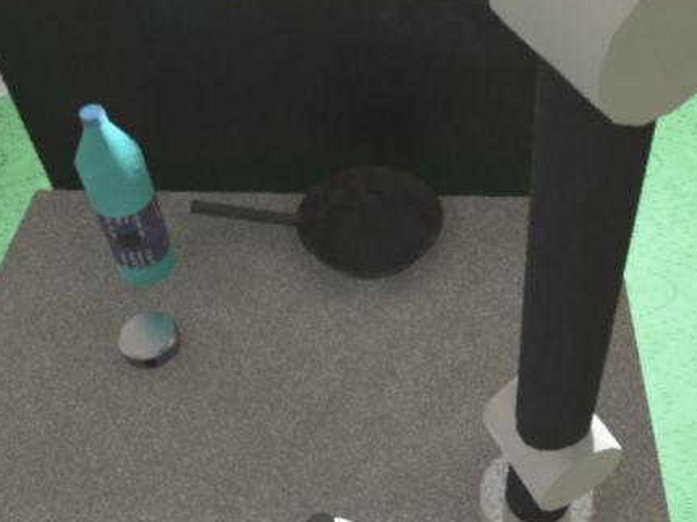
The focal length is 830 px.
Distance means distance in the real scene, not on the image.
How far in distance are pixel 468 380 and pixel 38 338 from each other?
0.641m

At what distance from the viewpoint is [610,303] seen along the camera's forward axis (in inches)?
26.09

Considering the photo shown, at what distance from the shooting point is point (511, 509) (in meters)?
1.000

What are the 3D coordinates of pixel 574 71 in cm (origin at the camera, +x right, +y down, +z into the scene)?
(12.8, -10.7, 45.5)

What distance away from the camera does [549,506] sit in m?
0.884

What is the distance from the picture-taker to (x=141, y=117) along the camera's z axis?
1.427 meters

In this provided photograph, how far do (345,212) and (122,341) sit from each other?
1.366 ft

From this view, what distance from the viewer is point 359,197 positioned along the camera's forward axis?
142.2cm

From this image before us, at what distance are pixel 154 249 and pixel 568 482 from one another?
72.1cm

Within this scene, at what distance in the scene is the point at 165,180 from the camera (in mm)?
1537

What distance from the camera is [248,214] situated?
1.341 m

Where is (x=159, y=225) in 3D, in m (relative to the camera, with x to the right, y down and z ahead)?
(-0.284, -0.055, 1.273)

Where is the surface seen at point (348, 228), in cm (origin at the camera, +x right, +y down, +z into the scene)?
(0.1, -5.4, 137.6)

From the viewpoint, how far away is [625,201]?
563mm

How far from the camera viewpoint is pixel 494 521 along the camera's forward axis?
100.0 centimetres
